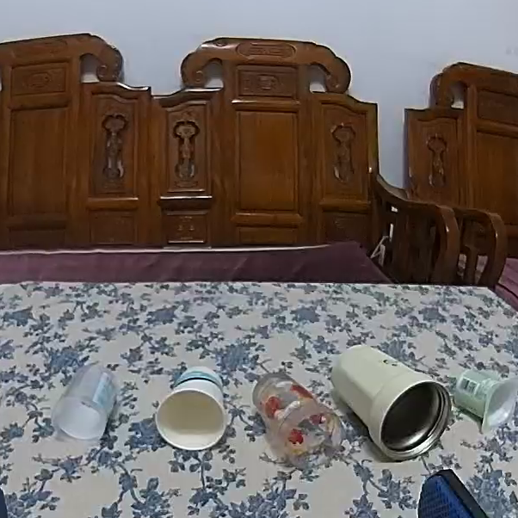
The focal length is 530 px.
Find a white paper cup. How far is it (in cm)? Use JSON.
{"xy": [188, 416], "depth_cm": 52.9}
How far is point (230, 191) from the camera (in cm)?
157.3
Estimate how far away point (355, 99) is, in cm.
151.5
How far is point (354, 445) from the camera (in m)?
0.55
